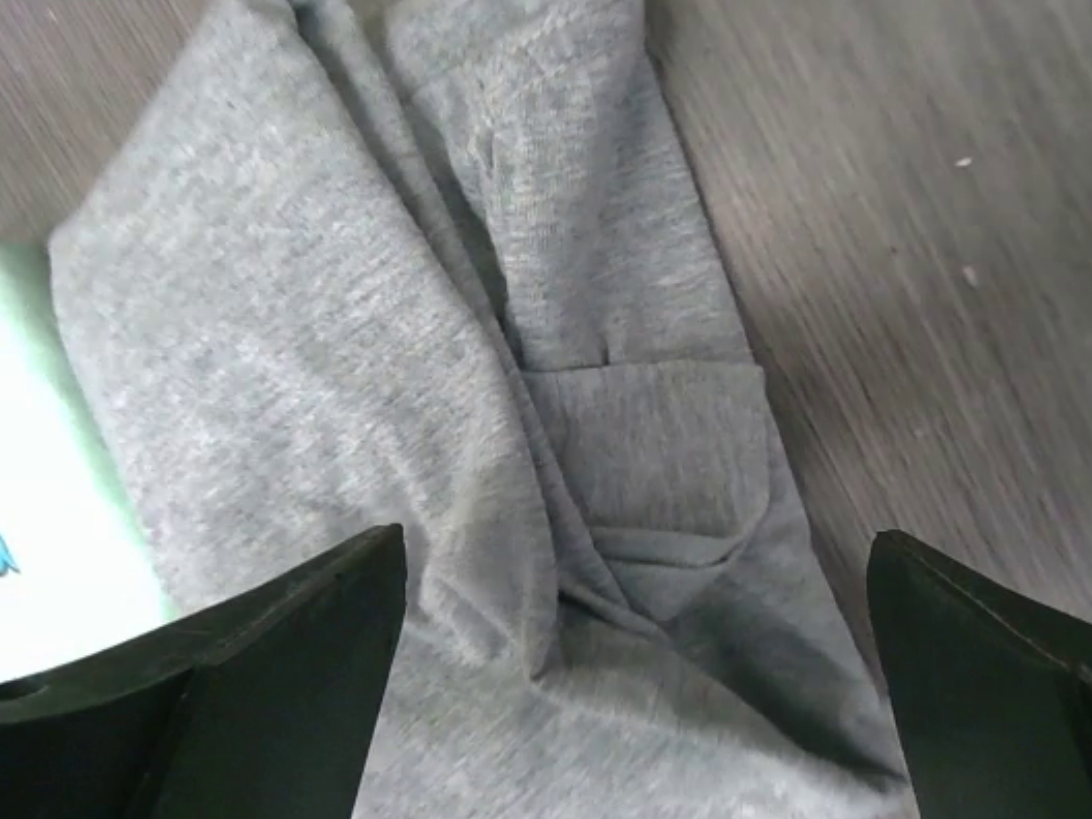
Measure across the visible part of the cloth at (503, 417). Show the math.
True size ≈ 14.7 cm
Endpoints: (149, 539), (744, 336)
Size in the image = √((744 - 149)² + (539 - 336)²) = 629 px
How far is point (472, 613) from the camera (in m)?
0.175
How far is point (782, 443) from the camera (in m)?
0.181
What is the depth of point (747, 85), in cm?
16.3
